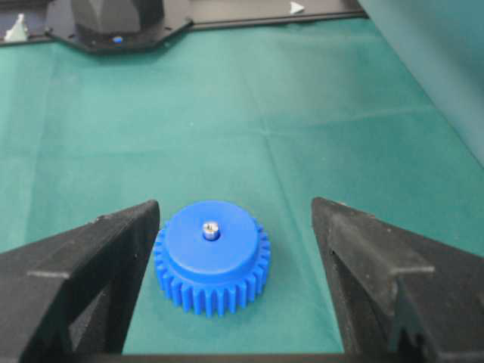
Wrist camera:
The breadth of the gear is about 8.8 centimeters.
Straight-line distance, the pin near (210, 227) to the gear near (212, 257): 2.6 centimeters.
